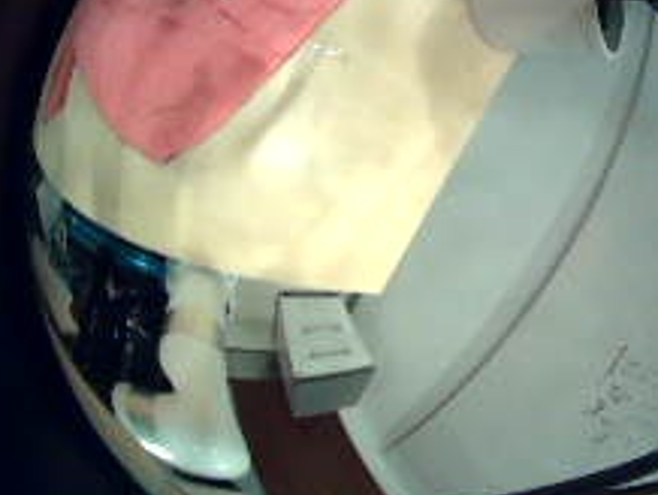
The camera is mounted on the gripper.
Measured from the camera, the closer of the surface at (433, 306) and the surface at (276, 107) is the surface at (276, 107).
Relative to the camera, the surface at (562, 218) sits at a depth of 418 millimetres.
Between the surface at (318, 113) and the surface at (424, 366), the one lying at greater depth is the surface at (424, 366).
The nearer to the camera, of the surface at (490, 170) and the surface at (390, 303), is the surface at (490, 170).
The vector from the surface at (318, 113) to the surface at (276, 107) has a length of 55 millimetres.
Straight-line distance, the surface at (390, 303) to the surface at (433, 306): 272 millimetres.
